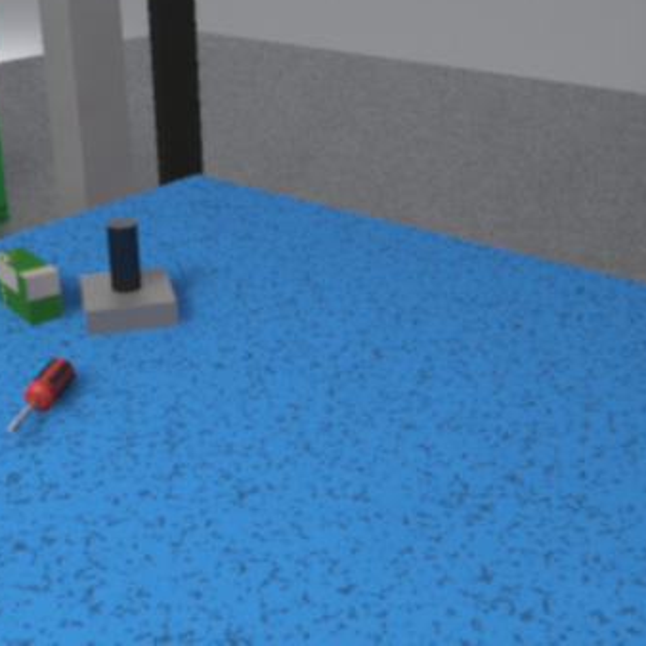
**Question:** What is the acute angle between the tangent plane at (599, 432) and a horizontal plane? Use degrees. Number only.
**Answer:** 0

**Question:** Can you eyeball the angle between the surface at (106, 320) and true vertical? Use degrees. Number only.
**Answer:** 1

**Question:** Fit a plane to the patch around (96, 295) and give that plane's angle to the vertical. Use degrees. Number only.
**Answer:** 90

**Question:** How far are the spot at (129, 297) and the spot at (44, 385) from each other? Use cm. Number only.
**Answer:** 13.4

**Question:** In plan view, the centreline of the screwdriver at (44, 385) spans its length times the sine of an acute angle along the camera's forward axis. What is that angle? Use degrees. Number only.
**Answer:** 81

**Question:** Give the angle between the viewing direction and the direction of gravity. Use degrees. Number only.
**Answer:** 65

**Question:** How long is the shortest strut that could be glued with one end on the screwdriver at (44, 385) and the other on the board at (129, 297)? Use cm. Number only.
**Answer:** 6.9

